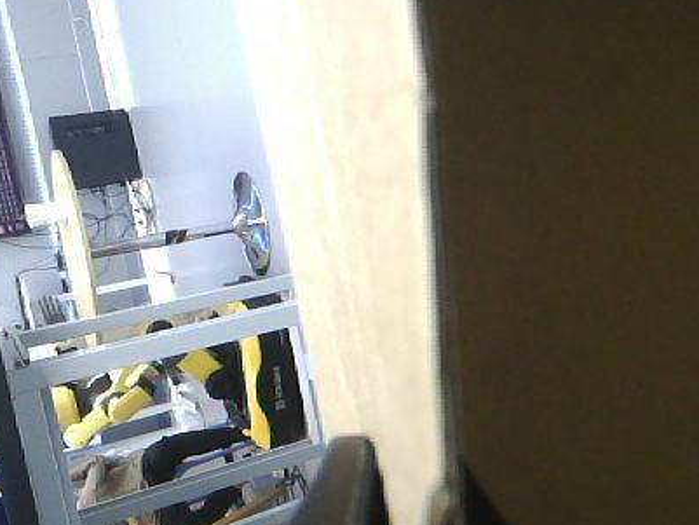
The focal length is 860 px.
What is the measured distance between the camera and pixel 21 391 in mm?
1270

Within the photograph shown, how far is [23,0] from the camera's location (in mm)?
4207

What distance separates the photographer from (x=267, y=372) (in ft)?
9.472

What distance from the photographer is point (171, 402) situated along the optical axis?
3.797 metres

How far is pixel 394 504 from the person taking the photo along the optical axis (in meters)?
0.107

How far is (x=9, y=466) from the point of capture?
1.282 m
